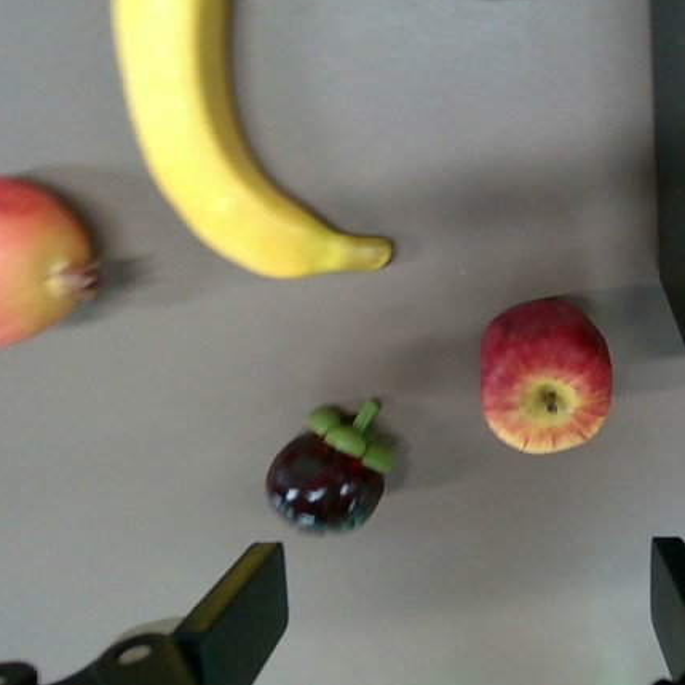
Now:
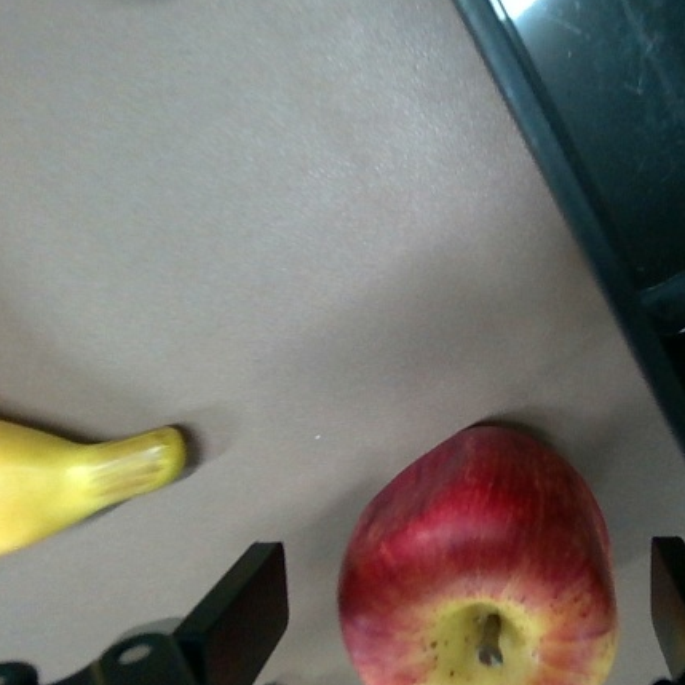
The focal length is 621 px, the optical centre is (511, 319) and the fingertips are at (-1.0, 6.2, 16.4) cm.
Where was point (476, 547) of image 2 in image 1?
[568, 359]
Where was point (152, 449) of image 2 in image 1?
[375, 249]
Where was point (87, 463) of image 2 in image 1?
[340, 245]
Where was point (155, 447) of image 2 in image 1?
[377, 249]
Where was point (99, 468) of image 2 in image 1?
[346, 250]
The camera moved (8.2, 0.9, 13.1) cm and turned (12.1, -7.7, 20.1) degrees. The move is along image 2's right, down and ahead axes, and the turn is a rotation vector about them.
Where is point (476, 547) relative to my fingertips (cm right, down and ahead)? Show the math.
Same point in image 1: (568, 359)
Lens distortion: small
Without the rotation = (568, 359) rotated by (-12.1, 7.7, -20.1) degrees = (690, 456)
Parallax in x = 690 - 476 = 214 px
Pixels from centre = 690 - 511 = 179 px
Depth = (focal length · move right - pixels from centre · move ahead) / parallax = (621 · 8.2 - 179 · 13.1) / 214 = (5092.2 - 2344.9) / 214 = 2747.3 / 214 = 12.8 cm
Right of the camera = (x - centre x) · depth / focal length = (476 - 511) · 12.8 / 621 = -0.7 cm
Down from the camera = (y - centre y) · depth / focal length = (547 - 319) · 12.8 / 621 = 4.7 cm
From the fingertips = (right, down, depth) - fingertips = (-0.7, 4.7, 12.8) - (-1.0, 6.2, 16.4) = (0.3, -1.5, -3.6) cm
Would the fingertips close on that exact spot? maybe
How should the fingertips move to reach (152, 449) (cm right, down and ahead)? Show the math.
Same point in image 1: (375, 249)
Lens distortion: small
Without the rotation = (375, 249) rotated by (-12.1, 7.7, -20.1) degrees = (466, 414)
Parallax in x = 466 - 152 = 314 px
Pixels from centre = 466 - 511 = -45 px
Depth = (focal length · move right - pixels from centre · move ahead) / parallax = (621 · 8.2 - (-45) · 13.1) / 314 = (5092.2 - (-589.5)) / 314 = 5681.7 / 314 = 18.1 cm
Right of the camera = (x - centre x) · depth / focal length = (152 - 511) · 18.1 / 621 = -10.5 cm
Down from the camera = (y - centre y) · depth / focal length = (449 - 319) · 18.1 / 621 = 3.8 cm
From the fingertips = (right, down, depth) - fingertips = (-10.5, 3.8, 18.1) - (-1.0, 6.2, 16.4) = (-9.5, -2.4, 1.7) cm
Would the fingertips close on that exact spot? no
